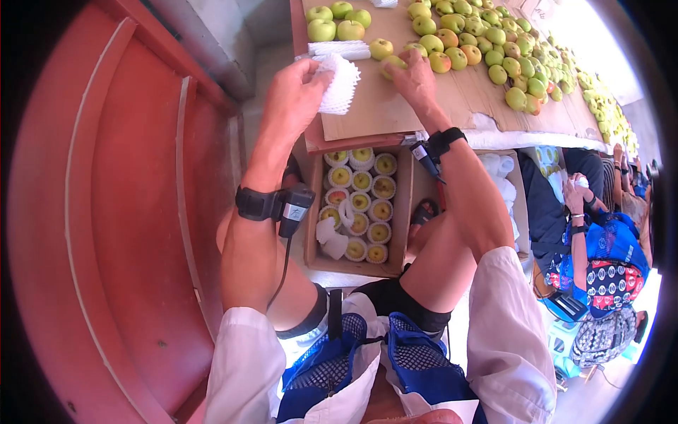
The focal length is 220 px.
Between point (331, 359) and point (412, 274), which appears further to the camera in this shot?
point (412, 274)

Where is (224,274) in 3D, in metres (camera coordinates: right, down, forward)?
(-0.152, 0.075, 0.260)

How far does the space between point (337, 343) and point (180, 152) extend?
54.8 cm

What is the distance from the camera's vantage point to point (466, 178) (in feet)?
0.880

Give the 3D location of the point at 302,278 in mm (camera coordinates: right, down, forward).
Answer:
(-73, 124, 444)

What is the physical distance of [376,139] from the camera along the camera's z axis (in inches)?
15.95

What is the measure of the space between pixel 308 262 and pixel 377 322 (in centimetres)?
24.8

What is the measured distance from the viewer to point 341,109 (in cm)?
27.3

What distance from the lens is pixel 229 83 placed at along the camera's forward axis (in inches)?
24.89

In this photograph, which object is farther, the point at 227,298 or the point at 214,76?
the point at 214,76

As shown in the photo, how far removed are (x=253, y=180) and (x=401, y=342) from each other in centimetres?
30.6

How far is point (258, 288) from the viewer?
0.285 meters

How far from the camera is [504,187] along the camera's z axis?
560mm

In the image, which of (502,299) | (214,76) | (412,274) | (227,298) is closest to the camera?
(502,299)

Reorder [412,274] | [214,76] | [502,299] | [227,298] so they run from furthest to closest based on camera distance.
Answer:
[214,76] → [412,274] → [227,298] → [502,299]

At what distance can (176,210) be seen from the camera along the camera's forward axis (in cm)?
41.7

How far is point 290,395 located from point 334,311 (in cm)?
25.1

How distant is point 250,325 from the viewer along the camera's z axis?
0.854 feet

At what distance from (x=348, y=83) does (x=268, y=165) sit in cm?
15.8

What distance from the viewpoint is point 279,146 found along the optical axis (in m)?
0.218

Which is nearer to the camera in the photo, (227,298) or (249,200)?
(249,200)

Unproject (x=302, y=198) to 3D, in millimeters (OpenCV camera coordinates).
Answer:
(-40, -24, 247)

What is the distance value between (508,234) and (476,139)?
0.254 m
